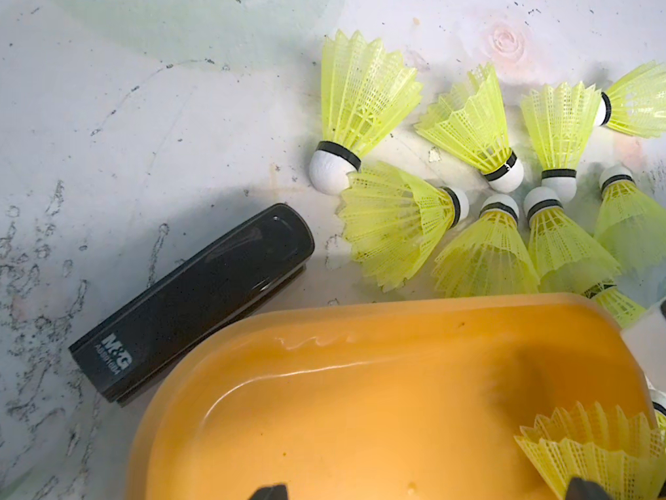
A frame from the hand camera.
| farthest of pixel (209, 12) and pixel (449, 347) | Pixel (209, 12). |
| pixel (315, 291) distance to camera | 25.1 cm. |
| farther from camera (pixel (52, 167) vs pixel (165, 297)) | Pixel (52, 167). |
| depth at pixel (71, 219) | 23.3 cm. |
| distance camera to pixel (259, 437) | 21.4 cm. |
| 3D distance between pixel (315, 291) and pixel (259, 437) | 7.2 cm. |
